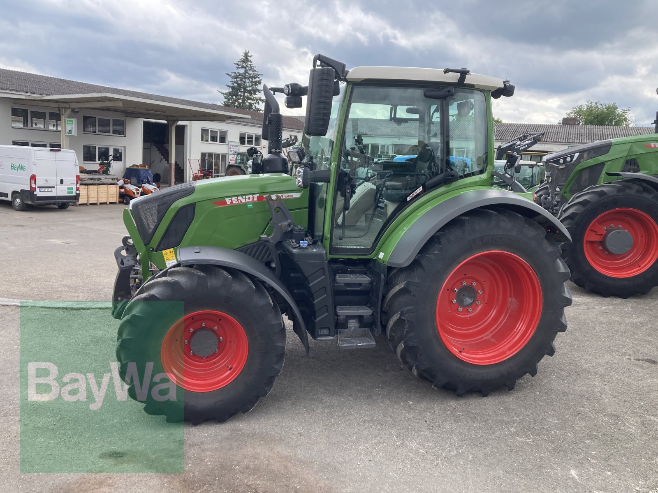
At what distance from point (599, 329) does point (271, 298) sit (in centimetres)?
408

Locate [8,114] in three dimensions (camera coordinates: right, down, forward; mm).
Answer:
(-13140, -5427, 21172)

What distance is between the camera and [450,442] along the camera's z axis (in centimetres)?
344

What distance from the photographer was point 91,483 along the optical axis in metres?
2.91

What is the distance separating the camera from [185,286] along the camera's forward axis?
346cm

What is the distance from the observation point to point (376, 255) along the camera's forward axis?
418 cm

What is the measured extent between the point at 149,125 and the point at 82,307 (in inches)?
1207

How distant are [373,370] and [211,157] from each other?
30.5 meters

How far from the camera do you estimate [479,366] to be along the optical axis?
4047mm

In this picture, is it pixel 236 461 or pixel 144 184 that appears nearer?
pixel 236 461

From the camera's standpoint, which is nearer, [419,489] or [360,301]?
[419,489]

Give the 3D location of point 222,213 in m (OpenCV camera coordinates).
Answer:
(-0.83, -0.25, 4.01)

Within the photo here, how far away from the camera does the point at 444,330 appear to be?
420 cm

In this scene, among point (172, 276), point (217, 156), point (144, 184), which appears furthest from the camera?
point (217, 156)

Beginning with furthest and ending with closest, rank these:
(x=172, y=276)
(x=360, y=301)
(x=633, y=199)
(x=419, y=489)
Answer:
1. (x=633, y=199)
2. (x=360, y=301)
3. (x=172, y=276)
4. (x=419, y=489)

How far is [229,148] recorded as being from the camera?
3369 cm

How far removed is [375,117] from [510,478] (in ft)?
8.62

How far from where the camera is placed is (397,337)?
3.86 metres

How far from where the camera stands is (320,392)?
4129 millimetres

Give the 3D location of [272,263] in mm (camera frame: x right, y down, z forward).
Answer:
(-462, 138, 4180)

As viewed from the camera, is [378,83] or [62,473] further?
[378,83]

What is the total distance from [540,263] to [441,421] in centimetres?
145

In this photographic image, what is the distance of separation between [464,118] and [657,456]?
273cm
